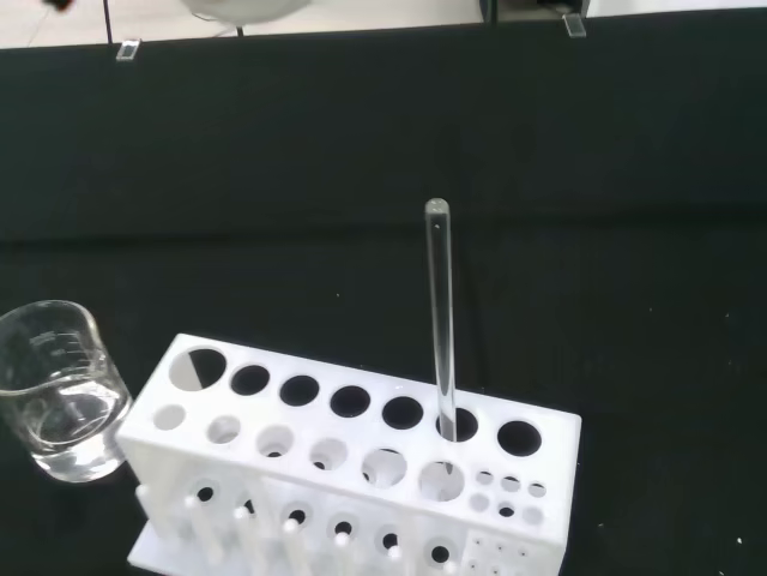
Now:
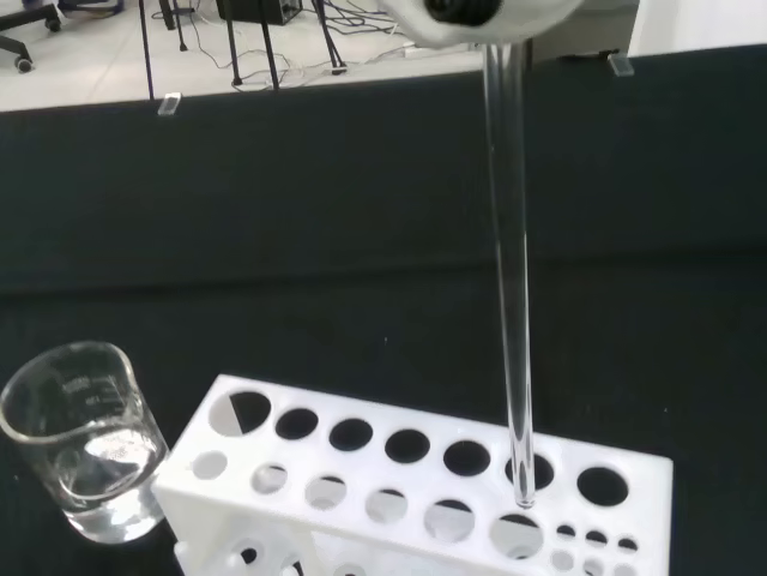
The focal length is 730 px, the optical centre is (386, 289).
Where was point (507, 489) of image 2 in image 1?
[436, 439]
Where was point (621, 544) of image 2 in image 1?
[531, 488]
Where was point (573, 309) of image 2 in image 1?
[513, 269]
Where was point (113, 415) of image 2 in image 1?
[78, 368]
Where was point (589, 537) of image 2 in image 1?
[504, 482]
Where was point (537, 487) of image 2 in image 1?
[460, 439]
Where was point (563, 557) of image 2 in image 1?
[480, 499]
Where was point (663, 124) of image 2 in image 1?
[610, 87]
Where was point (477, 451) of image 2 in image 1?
[412, 406]
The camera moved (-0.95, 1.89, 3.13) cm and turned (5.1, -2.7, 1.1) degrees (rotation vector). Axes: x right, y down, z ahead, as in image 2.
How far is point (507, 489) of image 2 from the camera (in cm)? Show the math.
In image 1: (436, 439)
Lens distortion: small
With the camera's turn undone = (436, 439) rotated by (-5.1, 2.7, -1.1) degrees = (476, 508)
Disparity in x = 476 − 507 = -31 px
Pixels from centre = 476 − 386 = 90 px
Depth = (focal length × move right − pixels from centre × move ahead) / disparity = (730 × (-0.95) − 90 × 3.13) / (-31) = (-693.5 − 281.7) / (-31) = -975.2 / (-31) = 31.5 cm
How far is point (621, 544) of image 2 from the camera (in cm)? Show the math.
In image 1: (531, 488)
Lens distortion: small
With the camera's turn undone = (531, 488) rotated by (-5.1, 2.7, -1.1) degrees = (577, 559)
Disparity in x = 577 − 621 = -44 px
Pixels from centre = 577 − 386 = 191 px
Depth = (focal length × move right − pixels from centre × move ahead) / disparity = (730 × (-0.95) − 191 × 3.13) / (-44) = (-693.5 − 597.83) / (-44) = -1291.33 / (-44) = 29.3 cm
